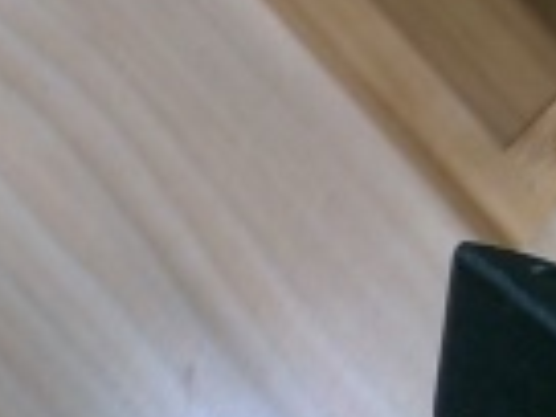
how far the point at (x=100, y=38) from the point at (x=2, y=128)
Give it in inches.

1.5

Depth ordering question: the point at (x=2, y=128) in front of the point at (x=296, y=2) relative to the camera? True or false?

True

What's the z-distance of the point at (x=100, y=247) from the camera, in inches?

7.8

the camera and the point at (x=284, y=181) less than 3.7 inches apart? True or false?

False

